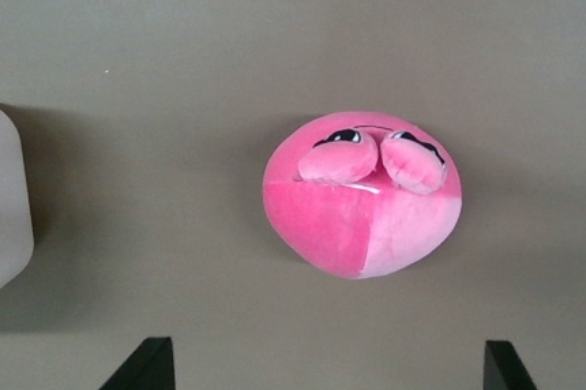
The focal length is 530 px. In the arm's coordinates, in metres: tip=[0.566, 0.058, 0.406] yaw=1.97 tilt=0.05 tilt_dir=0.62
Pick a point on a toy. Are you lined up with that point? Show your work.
Toy: pixel (361, 190)
Where the gripper would land: (349, 181)
Gap right in the picture: about 0.010 m
Gap up in the picture: about -0.007 m
Picture right, in the arm's axes = (cos(yaw), sin(yaw)) = (cos(1.97), sin(1.97)) = (-0.389, 0.921)
Picture up, in the arm's axes = (-sin(yaw), cos(yaw)) = (-0.921, -0.389)
Move = gap right * picture right + gap up * picture up = 0.010 * (-0.389, 0.921) + (-0.007) * (-0.921, -0.389) = (0.003, 0.012) m
Target = tip + move = (0.566, 0.058) + (0.003, 0.012) = (0.569, 0.070) m
Length of the move = sqrt(0.003^2 + 0.012^2) = 0.012 m
Lined up (within 0.02 m)? 0.012 < 0.02, so yes
